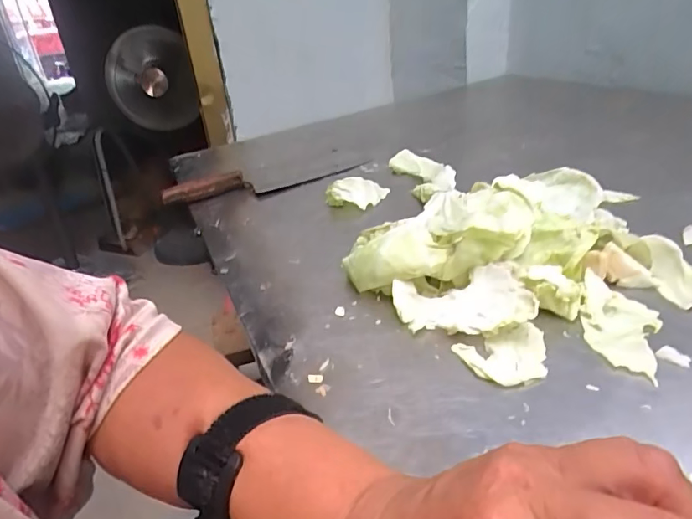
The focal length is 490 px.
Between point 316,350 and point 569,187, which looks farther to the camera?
point 569,187

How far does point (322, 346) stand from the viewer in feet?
1.205

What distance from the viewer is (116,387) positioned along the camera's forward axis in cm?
26.6

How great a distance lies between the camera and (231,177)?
28.59 inches

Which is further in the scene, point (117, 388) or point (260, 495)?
point (117, 388)

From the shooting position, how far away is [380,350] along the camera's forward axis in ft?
1.182

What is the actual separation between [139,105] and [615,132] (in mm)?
1903

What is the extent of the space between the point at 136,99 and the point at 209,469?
2175 mm

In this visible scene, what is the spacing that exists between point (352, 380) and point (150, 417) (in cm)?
13.3

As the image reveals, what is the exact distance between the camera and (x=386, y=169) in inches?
27.90

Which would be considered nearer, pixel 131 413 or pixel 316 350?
pixel 131 413

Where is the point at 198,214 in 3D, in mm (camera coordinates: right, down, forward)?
(-204, -62, 673)

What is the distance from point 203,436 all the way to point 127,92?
2.181 m

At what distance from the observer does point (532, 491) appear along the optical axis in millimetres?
153

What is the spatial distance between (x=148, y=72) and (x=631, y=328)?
2.059 meters

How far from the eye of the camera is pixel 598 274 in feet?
1.284

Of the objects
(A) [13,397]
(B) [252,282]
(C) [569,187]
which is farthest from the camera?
(C) [569,187]

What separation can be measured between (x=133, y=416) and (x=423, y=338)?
0.668 feet

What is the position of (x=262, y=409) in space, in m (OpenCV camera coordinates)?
(-0.043, 0.077, 0.250)

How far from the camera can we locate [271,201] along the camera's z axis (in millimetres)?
675

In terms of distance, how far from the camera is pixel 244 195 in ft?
2.330

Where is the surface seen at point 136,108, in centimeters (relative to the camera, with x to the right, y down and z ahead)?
(-89.7, -64.9, 209.3)

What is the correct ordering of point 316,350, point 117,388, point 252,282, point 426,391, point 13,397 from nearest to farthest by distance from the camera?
1. point 13,397
2. point 117,388
3. point 426,391
4. point 316,350
5. point 252,282
